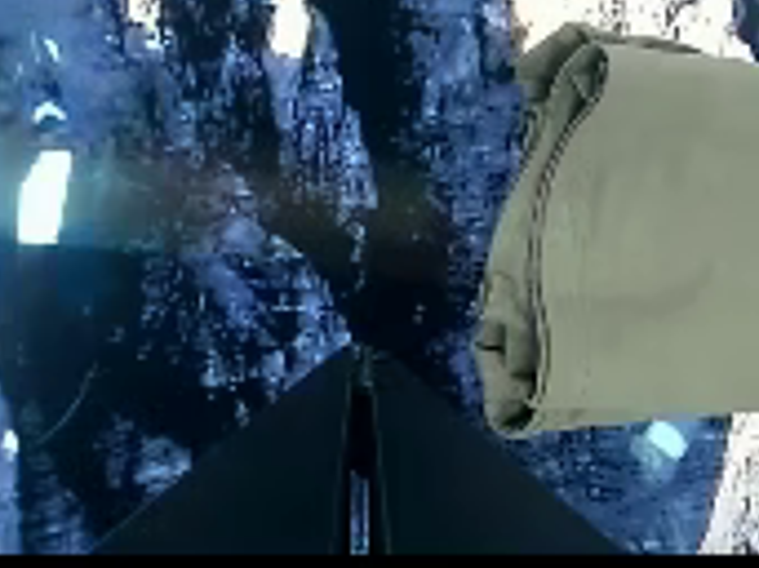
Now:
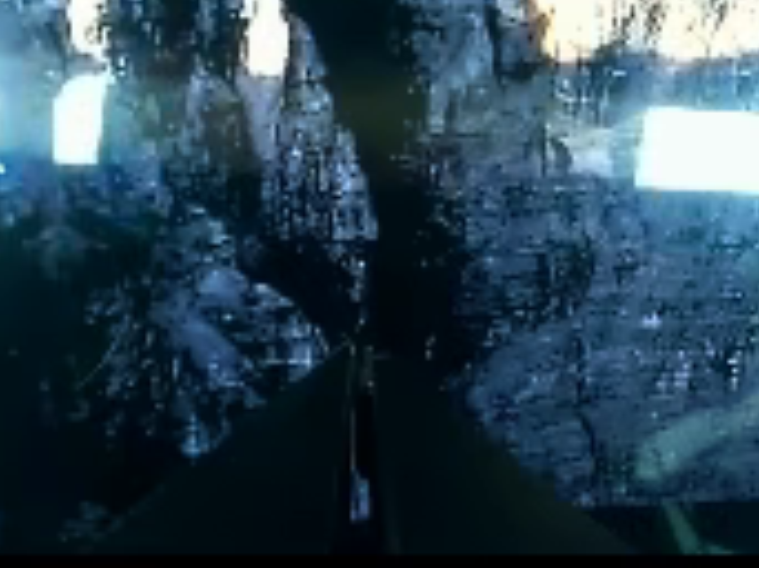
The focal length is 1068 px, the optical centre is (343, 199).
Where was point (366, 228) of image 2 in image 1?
[367, 198]
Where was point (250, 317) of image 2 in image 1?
[266, 265]
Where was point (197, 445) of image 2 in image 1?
[215, 377]
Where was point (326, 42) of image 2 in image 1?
[339, 31]
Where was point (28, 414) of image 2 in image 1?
[69, 341]
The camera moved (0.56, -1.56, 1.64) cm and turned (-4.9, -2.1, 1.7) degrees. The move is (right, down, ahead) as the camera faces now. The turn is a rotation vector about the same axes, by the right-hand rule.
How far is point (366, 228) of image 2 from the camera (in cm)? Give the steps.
In image 1: (367, 198)
Lens distortion: small
With the camera's turn undone = (367, 198) rotated by (4.9, 2.1, -1.7) degrees = (405, 105)
Shift in y = 105 - 228 = -123 px
Pixels from centre = 105 - 199 = -94 px
Depth = (focal length * move down - pixels from centre * move ahead) / shift = (1068 * (-1.56) - (-94) * 1.64) / (-123) = (-1666.08 - (-154.16)) / (-123) = -1511.92 / (-123) = 12.3 cm
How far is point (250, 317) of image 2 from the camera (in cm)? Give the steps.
In image 1: (266, 265)
Lens distortion: small
With the camera's turn undone = (266, 265) rotated by (4.9, 2.1, -1.7) degrees = (306, 175)
Shift in y = 175 - 317 = -142 px
Pixels from centre = 175 - 199 = -24 px
Depth = (focal length * move down - pixels from centre * move ahead) / shift = (1068 * (-1.56) - (-24) * 1.64) / (-142) = (-1666.08 - (-39.36)) / (-142) = -1626.72 / (-142) = 11.5 cm
